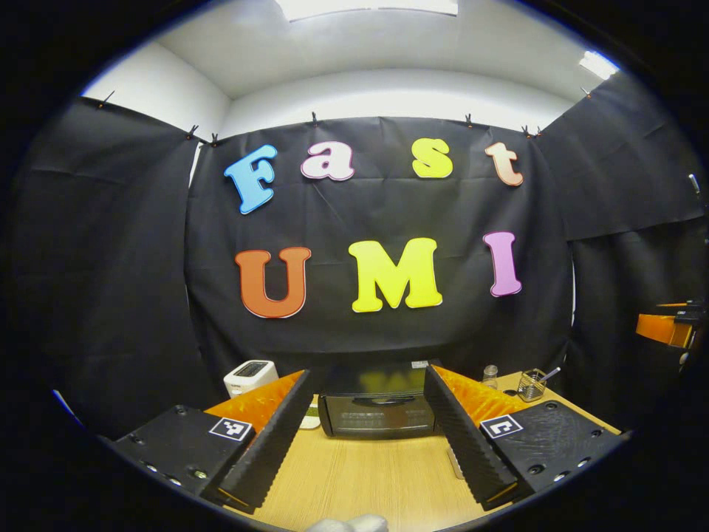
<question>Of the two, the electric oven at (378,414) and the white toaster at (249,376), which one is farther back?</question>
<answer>I think the white toaster.</answer>
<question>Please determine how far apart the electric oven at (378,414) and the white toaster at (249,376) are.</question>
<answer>The distance is about 39.1 centimetres.</answer>
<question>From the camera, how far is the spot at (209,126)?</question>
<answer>88.7 centimetres or so.</answer>
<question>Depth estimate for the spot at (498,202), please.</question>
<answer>The camera is 81.2 centimetres from the spot at (498,202).</answer>
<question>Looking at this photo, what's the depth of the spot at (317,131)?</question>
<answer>Estimated at 91.3 centimetres.</answer>
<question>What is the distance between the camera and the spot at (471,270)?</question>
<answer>Roughly 80.4 centimetres.</answer>
